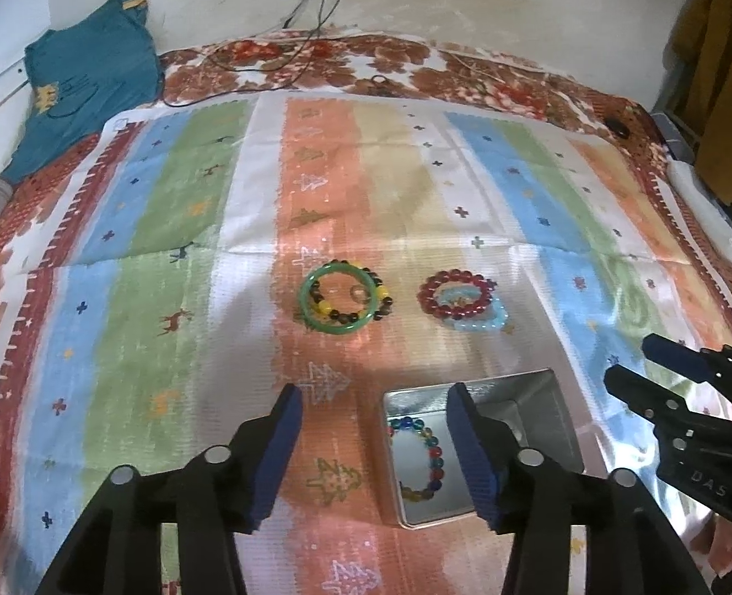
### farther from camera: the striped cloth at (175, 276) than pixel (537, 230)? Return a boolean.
false

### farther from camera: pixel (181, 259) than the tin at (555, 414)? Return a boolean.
true

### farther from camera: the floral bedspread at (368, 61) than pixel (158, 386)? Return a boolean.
true

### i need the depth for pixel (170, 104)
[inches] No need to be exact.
about 21 in

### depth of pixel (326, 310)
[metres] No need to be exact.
about 0.32 m

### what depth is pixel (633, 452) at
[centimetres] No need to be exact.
about 25 cm

